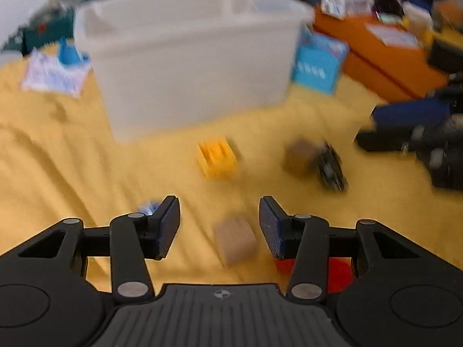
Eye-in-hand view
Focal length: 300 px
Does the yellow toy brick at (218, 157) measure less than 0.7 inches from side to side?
no
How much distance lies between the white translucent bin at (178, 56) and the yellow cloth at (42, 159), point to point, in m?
0.195 metres
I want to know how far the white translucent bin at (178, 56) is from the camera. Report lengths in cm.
29.3 centimetres
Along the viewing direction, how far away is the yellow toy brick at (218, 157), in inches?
11.8 inches
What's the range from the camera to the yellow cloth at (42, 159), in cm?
29.6 centimetres
